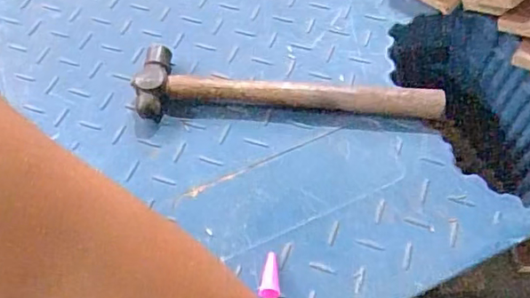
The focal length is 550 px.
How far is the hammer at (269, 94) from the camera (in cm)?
51.0
